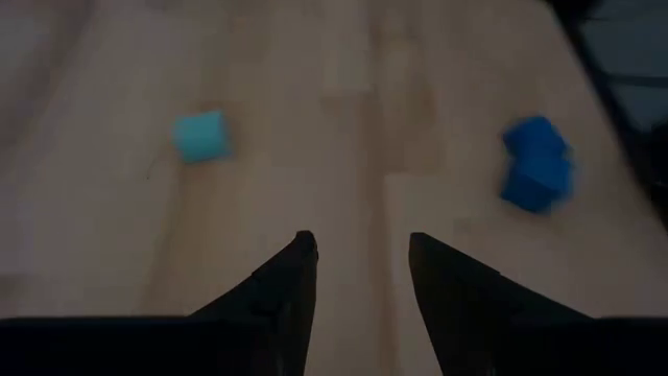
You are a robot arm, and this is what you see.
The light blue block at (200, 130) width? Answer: Around 0.034 meters
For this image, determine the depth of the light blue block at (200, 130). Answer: Around 0.222 meters
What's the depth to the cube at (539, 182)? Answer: Around 0.206 meters
